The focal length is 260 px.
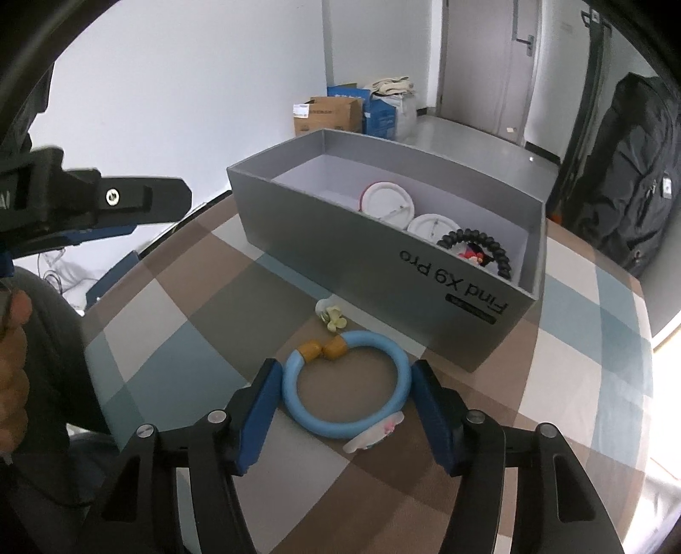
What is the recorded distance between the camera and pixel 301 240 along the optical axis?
14.2 centimetres

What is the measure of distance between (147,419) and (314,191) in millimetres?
218

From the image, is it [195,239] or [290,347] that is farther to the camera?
[195,239]

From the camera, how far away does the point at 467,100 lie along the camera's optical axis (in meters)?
1.670

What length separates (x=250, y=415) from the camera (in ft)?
0.248

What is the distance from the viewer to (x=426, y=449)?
101 millimetres

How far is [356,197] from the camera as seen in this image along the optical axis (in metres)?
0.217

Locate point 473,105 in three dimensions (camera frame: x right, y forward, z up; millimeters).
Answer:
(1111, 1670, 1688)

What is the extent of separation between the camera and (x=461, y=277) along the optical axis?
0.091 m

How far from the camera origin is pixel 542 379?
116 mm

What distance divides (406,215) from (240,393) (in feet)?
0.514

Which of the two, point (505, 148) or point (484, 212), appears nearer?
point (484, 212)

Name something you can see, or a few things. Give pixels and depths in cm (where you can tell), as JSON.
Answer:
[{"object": "grey box", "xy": [383, 256], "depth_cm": 11.0}, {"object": "table", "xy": [588, 350]}, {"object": "black beaded bracelet", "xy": [477, 247]}, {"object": "blue bracelet", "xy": [346, 384]}]

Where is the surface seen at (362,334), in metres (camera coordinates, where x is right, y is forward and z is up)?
(0.007, 0.129, -0.019)

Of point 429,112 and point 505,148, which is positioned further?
point 429,112

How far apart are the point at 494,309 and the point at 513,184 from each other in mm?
1504

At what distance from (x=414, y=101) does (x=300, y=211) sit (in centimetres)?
156.4

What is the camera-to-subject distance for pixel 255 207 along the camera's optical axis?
0.149 m
